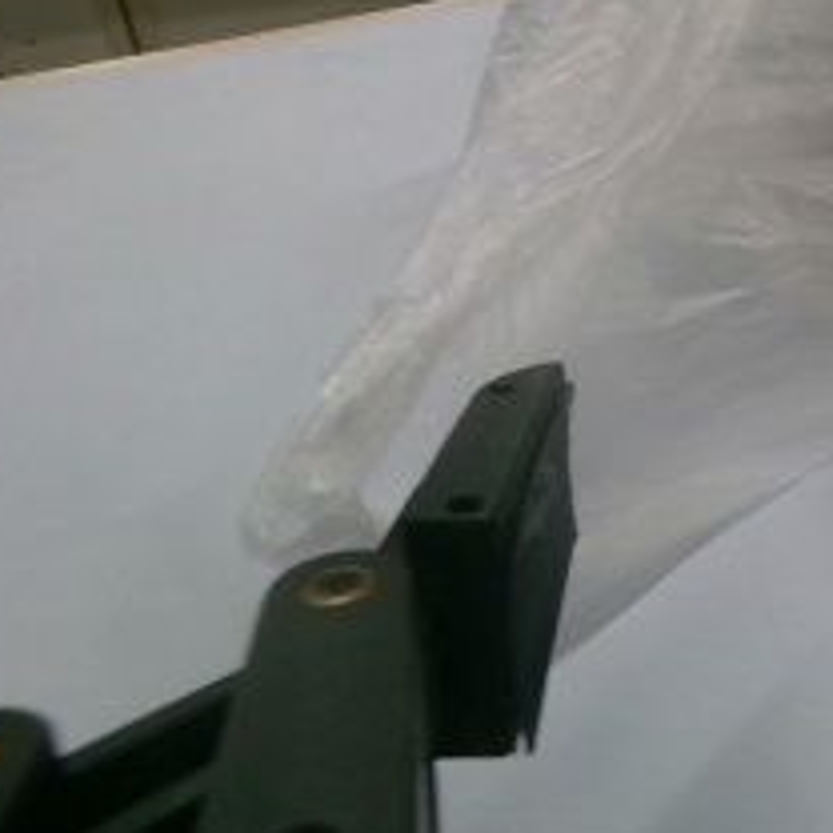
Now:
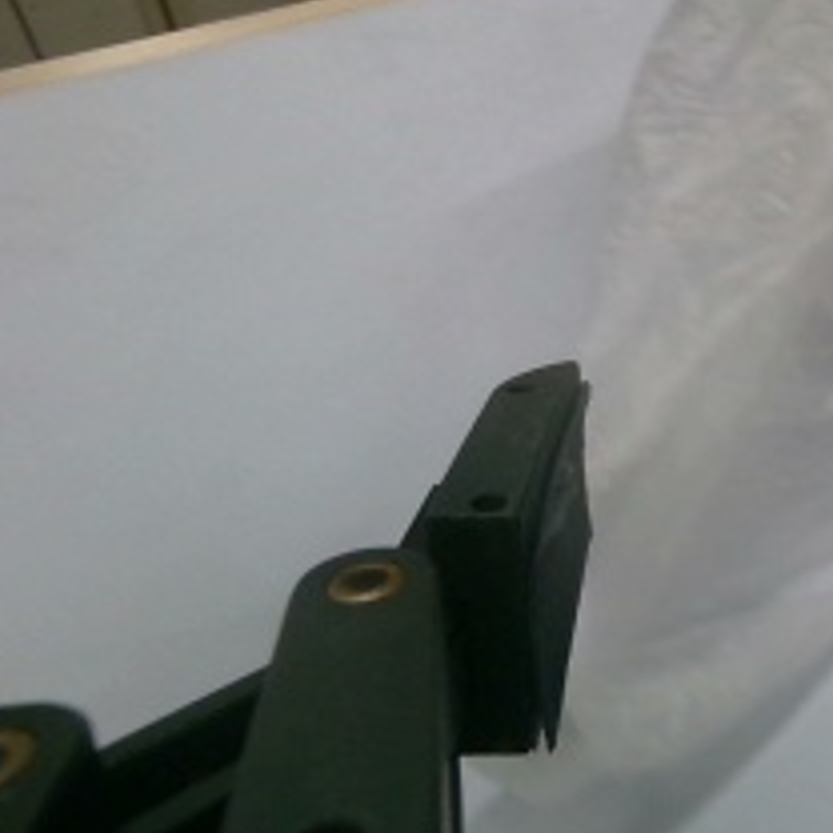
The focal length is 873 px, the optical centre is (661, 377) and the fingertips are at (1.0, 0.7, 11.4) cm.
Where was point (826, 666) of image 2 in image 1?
[684, 555]
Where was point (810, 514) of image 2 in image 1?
[662, 424]
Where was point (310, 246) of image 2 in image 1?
[229, 221]
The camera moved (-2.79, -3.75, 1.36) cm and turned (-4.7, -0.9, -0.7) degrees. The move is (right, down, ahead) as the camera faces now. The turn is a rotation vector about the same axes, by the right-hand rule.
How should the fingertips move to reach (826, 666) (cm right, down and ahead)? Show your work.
In image 1: (684, 555)
Lens distortion: small
With the camera's turn undone = (684, 555) rotated by (4.7, 0.9, 0.7) degrees = (696, 482)
Parallax in y = 482 - 666 = -184 px
Pixels from centre = 482 - 377 = 105 px
Depth = (focal length * move down - pixels from centre * move ahead) / parallax = (873 * (-3.75) - 105 * 1.36) / (-184) = (-3273.75 - 142.8) / (-184) = -3416.55 / (-184) = 18.6 cm
Right of the camera = (x - centre x) * depth / focal length = (826 - 661) * 18.6 / 873 = 3.5 cm
Down from the camera = (y - centre y) * depth / focal length = (666 - 377) * 18.6 / 873 = 6.2 cm
Offset = (right, down, depth) - fingertips = (3.5, 6.2, 18.6) - (1.0, 0.7, 11.4) = (2.5, 5.5, 7.2) cm
Would the fingertips close on that exact spot? no
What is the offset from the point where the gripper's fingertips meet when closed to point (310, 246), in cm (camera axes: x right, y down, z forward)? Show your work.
In image 1: (229, 221)
Lens distortion: small
With the camera's turn undone = (229, 221) rotated by (4.7, 0.9, 0.7) degrees = (241, 142)
Parallax in y = 142 - 246 = -104 px
Pixels from centre = 142 - 377 = -235 px
Depth = (focal length * move down - pixels from centre * move ahead) / parallax = (873 * (-3.75) - (-235) * 1.36) / (-104) = (-3273.75 - (-319.6)) / (-104) = -2954.15 / (-104) = 28.4 cm
Right of the camera = (x - centre x) * depth / focal length = (310 - 661) * 28.4 / 873 = -11.4 cm
Down from the camera = (y - centre y) * depth / focal length = (246 - 377) * 28.4 / 873 = -4.3 cm
Offset = (right, down, depth) - fingertips = (-11.4, -4.3, 28.4) - (1.0, 0.7, 11.4) = (-12.4, -5.0, 17.0) cm
Would the fingertips close on that exact spot? no
